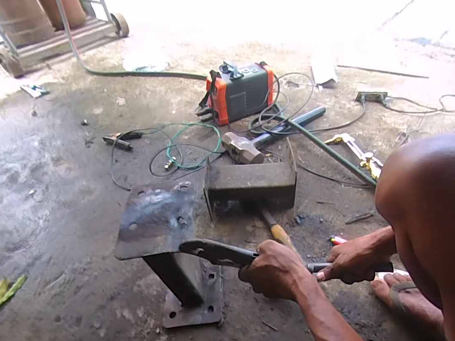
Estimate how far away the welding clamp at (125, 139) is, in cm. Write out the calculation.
Edge pixels: (103, 141), (142, 133)
Real size: about 15.2 cm
Apparent size = sqrt((142 - 103)^2 + (141 - 133)^2) = 40 px
Focal length: about 270 px
Distance = focal length * real size / apparent size = 270 * 15.2 / 40 = 102.6 cm
